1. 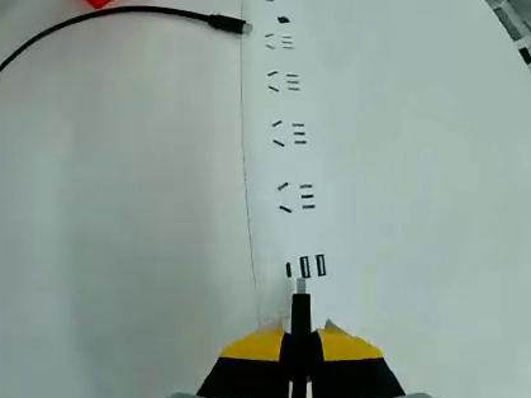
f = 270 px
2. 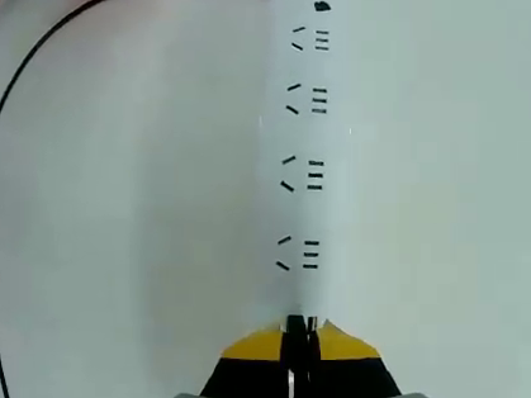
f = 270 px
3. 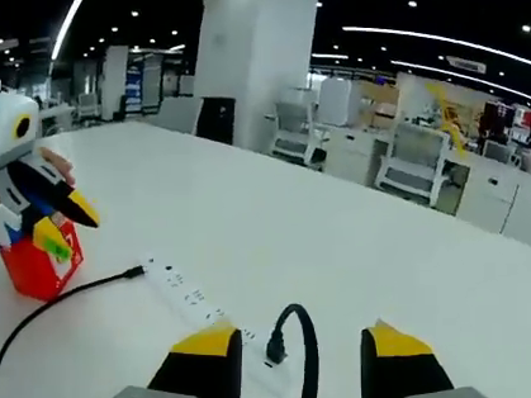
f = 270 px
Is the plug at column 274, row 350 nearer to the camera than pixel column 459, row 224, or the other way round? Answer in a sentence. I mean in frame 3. The plug at column 274, row 350 sits closer.
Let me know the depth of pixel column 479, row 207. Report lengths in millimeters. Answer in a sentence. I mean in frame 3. I'd estimate 1421 mm.
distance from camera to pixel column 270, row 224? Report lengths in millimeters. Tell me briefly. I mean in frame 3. Estimated at 483 mm.
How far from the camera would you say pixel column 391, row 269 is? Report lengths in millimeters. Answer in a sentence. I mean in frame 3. It's about 370 mm away.
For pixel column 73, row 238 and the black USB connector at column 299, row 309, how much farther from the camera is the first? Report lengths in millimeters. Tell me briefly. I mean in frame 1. Around 20 mm deeper.
